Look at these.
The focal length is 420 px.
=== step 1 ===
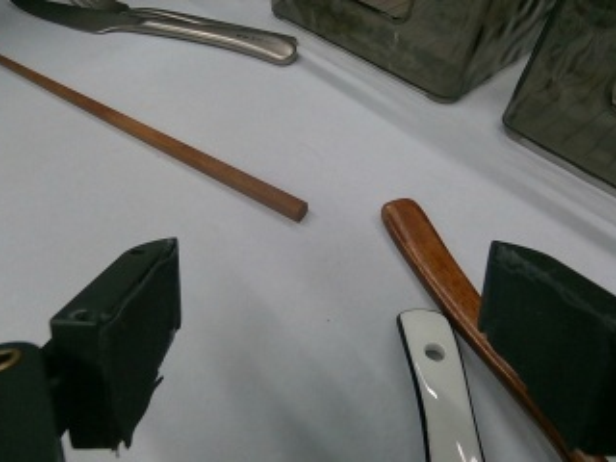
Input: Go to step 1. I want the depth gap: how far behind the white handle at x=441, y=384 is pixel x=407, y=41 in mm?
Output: Close to 95 mm.
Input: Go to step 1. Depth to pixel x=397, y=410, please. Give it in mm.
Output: Roughly 126 mm.
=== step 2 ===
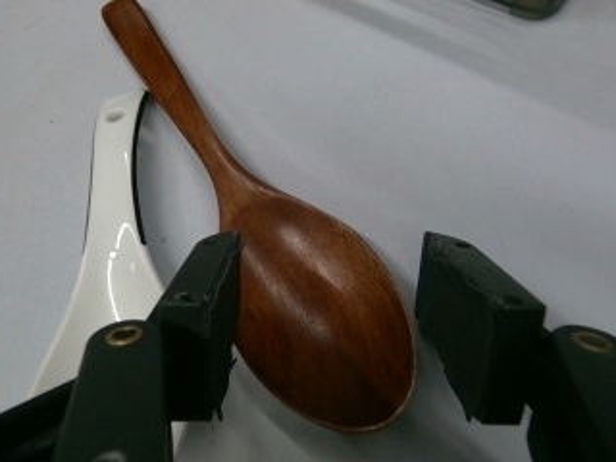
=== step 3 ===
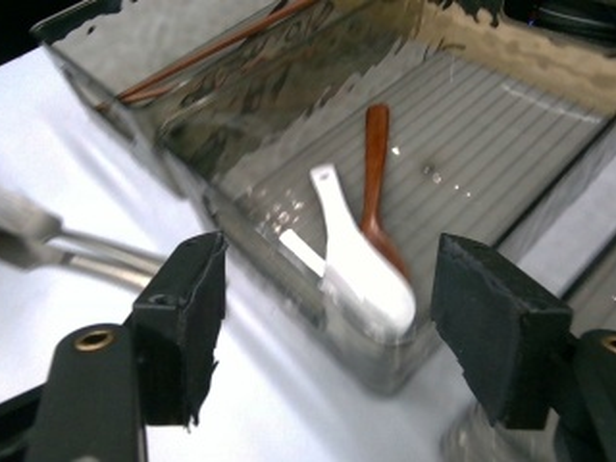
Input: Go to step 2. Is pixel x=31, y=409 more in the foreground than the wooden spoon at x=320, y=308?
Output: Yes
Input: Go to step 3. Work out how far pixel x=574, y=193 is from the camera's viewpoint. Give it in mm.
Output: Depth: 226 mm.
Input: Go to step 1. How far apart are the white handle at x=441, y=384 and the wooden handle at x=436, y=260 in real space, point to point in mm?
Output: Somewhere around 48 mm.
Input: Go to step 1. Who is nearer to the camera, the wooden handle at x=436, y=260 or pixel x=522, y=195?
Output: The wooden handle at x=436, y=260 is the nearer one.
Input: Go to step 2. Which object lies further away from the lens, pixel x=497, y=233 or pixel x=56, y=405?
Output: Pixel x=497, y=233, it's more distant.
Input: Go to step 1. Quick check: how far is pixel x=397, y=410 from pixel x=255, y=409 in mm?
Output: It's about 43 mm.
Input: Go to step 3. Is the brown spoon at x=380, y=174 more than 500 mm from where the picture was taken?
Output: No
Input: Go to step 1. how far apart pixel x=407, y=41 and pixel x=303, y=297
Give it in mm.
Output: They're about 147 mm apart.
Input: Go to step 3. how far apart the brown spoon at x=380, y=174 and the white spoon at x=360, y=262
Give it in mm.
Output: Approximately 75 mm.
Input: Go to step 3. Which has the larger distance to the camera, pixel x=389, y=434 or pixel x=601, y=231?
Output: Pixel x=601, y=231 is further.
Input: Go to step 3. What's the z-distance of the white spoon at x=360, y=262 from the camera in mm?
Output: The white spoon at x=360, y=262 sits about 211 mm away.
